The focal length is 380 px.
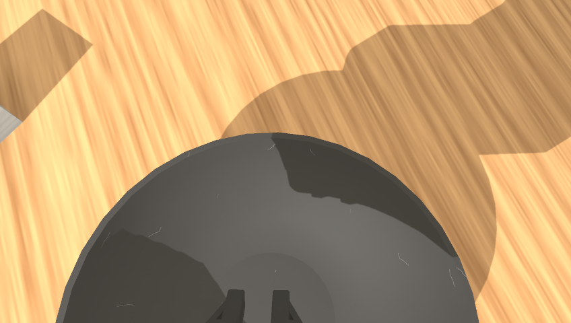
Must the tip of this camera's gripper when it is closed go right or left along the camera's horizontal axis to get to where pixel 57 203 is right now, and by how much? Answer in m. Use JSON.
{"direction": "left", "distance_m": 0.127}

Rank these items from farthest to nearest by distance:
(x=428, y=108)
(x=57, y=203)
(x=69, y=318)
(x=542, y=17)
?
(x=542, y=17) → (x=428, y=108) → (x=57, y=203) → (x=69, y=318)

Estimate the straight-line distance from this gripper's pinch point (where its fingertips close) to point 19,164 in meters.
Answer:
0.183

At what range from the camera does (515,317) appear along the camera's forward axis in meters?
0.224

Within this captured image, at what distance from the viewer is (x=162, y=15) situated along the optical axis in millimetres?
275

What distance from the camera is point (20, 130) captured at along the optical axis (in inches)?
9.50

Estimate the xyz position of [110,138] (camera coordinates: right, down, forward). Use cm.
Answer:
(-11.3, -1.5, 24.3)

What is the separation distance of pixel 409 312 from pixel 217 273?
106 millimetres

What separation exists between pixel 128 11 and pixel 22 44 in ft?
0.243

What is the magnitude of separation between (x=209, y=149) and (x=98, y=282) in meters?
0.080

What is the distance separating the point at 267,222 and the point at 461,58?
18.8 centimetres

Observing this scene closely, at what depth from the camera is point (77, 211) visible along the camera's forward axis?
228 mm

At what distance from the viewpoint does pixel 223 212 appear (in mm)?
216

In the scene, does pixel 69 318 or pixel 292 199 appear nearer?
pixel 69 318

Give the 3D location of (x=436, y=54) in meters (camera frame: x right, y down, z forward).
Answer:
(0.111, -0.079, 0.279)

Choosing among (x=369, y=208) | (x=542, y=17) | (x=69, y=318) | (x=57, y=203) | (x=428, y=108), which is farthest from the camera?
(x=542, y=17)

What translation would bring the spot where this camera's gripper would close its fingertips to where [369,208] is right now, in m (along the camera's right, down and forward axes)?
(0.056, -0.029, 0.055)

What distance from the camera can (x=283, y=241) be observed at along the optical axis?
0.224 m

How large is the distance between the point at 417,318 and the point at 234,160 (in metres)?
0.124

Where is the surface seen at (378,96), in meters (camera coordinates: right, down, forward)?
(0.065, -0.045, 0.265)

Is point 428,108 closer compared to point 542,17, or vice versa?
point 428,108

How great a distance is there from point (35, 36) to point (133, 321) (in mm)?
207

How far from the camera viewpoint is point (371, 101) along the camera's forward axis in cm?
26.3

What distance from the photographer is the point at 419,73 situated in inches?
10.75

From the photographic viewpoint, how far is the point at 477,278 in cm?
23.0
